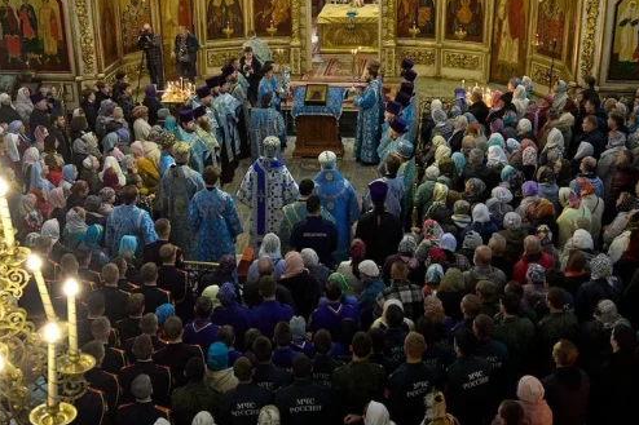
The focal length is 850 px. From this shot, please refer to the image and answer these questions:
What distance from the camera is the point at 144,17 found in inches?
732

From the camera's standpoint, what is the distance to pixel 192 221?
9571 mm

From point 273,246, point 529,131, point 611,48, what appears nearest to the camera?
point 273,246

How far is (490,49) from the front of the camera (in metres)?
18.5

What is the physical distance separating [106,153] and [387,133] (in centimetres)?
410

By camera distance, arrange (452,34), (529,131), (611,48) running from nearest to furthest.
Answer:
(529,131), (611,48), (452,34)

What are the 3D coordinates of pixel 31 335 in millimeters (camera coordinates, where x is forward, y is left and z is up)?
(3189, 1099, -470)

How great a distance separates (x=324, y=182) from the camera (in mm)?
9878

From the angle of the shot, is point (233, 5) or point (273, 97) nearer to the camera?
point (273, 97)

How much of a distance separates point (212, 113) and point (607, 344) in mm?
7938

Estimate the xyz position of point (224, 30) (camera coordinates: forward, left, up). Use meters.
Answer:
(19.44, 2.20, 4.23)

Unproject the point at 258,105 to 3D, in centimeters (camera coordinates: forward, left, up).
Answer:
(1448, 106, 184)

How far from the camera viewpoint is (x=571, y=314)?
6928 mm

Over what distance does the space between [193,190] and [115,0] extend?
30.1 ft

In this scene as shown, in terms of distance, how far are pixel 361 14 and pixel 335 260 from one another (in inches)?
407

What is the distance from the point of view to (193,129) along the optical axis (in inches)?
468

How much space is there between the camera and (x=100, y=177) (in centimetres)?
1017

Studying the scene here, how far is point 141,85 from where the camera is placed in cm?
1839

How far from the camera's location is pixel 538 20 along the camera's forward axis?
1727 centimetres

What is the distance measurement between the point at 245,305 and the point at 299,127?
763cm

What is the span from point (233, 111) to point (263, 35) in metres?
6.00

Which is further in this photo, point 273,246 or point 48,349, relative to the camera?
point 273,246

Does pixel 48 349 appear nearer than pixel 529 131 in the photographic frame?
Yes
